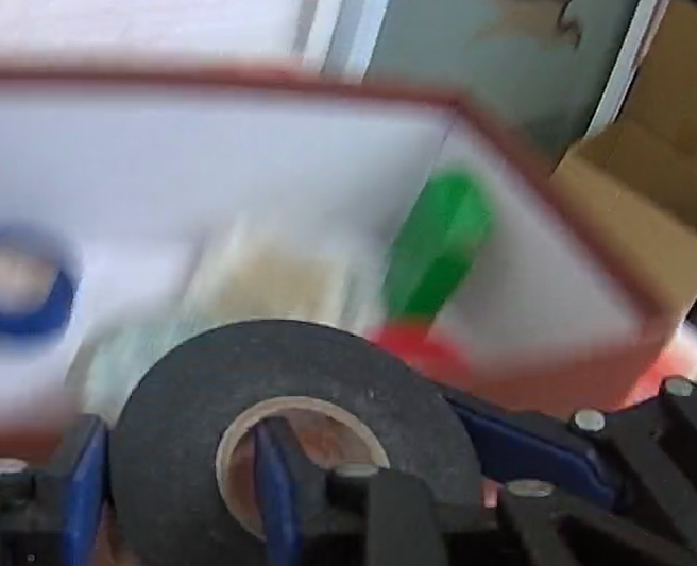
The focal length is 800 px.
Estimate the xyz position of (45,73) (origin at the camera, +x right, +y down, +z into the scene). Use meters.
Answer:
(-0.123, -0.087, 0.301)

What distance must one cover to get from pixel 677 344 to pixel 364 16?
1.464 feet

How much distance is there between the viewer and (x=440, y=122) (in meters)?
0.42

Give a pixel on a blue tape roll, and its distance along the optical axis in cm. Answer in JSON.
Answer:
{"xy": [14, 280], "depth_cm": 31.9}

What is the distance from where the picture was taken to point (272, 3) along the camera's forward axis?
0.70 metres

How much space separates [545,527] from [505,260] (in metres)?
0.31

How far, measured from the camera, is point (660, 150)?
150.5 centimetres

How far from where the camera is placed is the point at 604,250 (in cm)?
34.7

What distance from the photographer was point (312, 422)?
16.1 cm

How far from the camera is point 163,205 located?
0.38 metres

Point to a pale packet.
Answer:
[274, 274]

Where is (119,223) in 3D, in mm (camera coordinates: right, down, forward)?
(-110, -29, 371)

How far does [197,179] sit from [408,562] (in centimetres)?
31.4

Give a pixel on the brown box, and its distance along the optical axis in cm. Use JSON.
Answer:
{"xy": [551, 242], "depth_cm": 37.2}

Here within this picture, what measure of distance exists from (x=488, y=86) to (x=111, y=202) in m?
0.84

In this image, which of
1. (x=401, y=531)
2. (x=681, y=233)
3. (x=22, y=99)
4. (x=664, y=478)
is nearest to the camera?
(x=401, y=531)

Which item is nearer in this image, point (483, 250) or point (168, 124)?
point (168, 124)

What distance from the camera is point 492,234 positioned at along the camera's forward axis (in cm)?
40.5

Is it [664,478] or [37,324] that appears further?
[37,324]

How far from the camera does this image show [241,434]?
0.15 m
